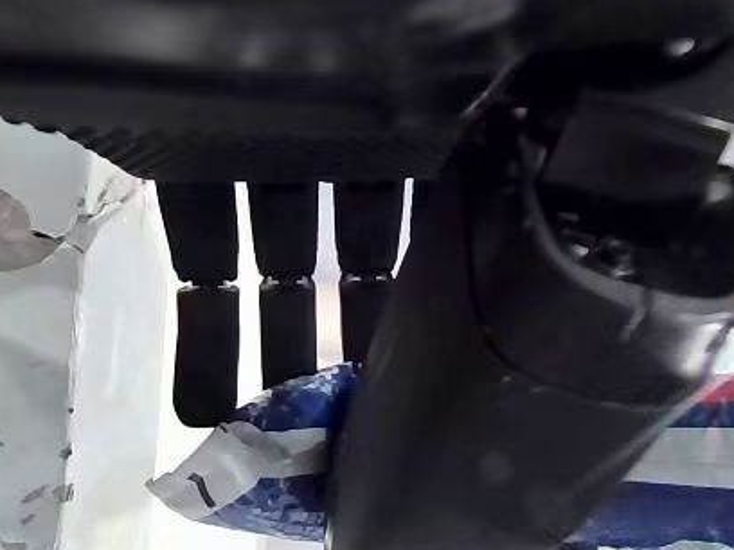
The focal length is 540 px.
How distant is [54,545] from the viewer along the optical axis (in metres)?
0.155

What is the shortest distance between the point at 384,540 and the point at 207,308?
84mm

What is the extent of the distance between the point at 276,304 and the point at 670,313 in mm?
112

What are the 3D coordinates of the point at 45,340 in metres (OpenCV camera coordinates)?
(-0.098, 0.020, 0.166)

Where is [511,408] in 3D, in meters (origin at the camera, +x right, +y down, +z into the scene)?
(0.015, 0.014, 0.054)

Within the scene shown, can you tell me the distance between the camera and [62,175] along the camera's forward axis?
0.583 ft

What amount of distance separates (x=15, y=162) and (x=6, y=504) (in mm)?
104

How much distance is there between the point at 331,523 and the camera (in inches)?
3.43

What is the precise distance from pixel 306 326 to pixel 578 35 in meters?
0.110

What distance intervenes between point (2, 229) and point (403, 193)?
0.128 meters

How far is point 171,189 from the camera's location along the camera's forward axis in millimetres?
131

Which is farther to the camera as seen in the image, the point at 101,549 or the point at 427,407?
the point at 101,549

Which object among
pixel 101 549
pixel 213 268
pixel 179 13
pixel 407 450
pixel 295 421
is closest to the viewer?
pixel 179 13

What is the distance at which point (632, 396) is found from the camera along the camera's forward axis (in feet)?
0.164

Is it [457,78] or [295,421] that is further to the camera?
[295,421]

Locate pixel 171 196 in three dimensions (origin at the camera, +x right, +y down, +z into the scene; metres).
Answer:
(-0.046, -0.018, 0.131)

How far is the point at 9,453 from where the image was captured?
0.159m

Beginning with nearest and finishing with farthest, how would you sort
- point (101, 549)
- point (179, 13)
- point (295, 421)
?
1. point (179, 13)
2. point (295, 421)
3. point (101, 549)

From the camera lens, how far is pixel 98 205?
0.618 feet

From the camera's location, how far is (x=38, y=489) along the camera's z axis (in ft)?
0.519

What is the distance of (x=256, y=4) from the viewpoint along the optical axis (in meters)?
0.044

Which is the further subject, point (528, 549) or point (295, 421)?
point (295, 421)

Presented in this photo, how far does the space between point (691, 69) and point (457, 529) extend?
0.058 m
